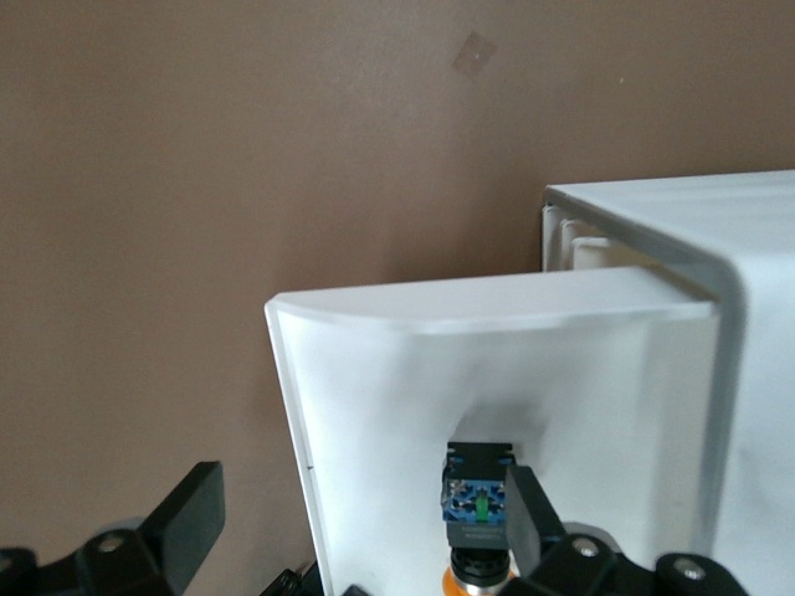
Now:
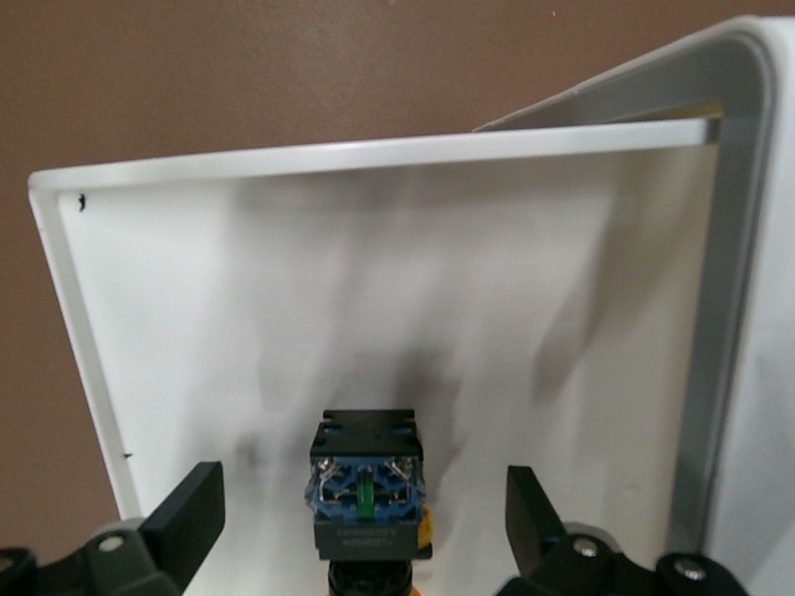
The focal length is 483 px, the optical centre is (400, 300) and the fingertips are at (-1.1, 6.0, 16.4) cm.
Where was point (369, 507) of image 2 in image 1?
[484, 513]
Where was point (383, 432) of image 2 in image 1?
[491, 462]
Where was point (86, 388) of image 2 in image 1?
[290, 424]
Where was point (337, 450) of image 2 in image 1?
[462, 474]
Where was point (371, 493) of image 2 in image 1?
[485, 504]
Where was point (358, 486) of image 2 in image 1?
[477, 499]
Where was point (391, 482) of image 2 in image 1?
[499, 497]
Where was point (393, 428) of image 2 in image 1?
[498, 459]
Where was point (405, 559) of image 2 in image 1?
[508, 549]
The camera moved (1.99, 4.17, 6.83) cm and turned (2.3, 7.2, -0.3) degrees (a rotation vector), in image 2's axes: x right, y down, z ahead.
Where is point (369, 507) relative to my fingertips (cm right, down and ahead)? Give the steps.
Match in image 1: (484, 513)
Lens distortion: small
With the camera's turn undone = (484, 513) rotated by (-2.3, -7.2, 0.3) degrees = (422, 534)
Shift in x = 422 - 369 = 53 px
Pixels from centre = 422 - 400 = 22 px
Depth = (focal length × move right - pixels from centre × move ahead) / shift = (483 × 1.99 - 22 × 6.83) / 53 = (961.17 - 150.26) / 53 = 810.91 / 53 = 15.3 cm
Right of the camera = (x - centre x) × depth / focal length = (369 - 400) × 15.3 / 483 = -1.0 cm
Down from the camera = (y - centre y) × depth / focal length = (507 - 300) × 15.3 / 483 = 6.6 cm
From the fingertips = (right, down, depth) - fingertips = (-1.0, 6.6, 15.3) - (-1.1, 6.0, 16.4) = (0.1, 0.6, -1.1) cm
If I closed now, would that point be between the fingertips? yes
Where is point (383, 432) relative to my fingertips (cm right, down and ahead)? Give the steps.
Match in image 1: (491, 462)
Lens distortion: small
With the camera's turn undone = (491, 462) rotated by (-2.3, -7.2, 0.3) degrees = (429, 481)
Shift in y = 481 - 432 = 49 px
Pixels from centre = 481 - 300 = 181 px
Depth = (focal length × move down - pixels from centre × move ahead) / shift = (483 × 4.17 - 181 × 6.83) / 49 = (2014.11 - 1236.23) / 49 = 777.88 / 49 = 15.9 cm
Right of the camera = (x - centre x) × depth / focal length = (383 - 400) × 15.9 / 483 = -0.6 cm
Down from the camera = (y - centre y) × depth / focal length = (432 - 300) × 15.9 / 483 = 4.3 cm
From the fingertips = (right, down, depth) - fingertips = (-0.6, 4.3, 15.9) - (-1.1, 6.0, 16.4) = (0.5, -1.7, -0.5) cm
If I closed now, would that point be between the fingertips? maybe
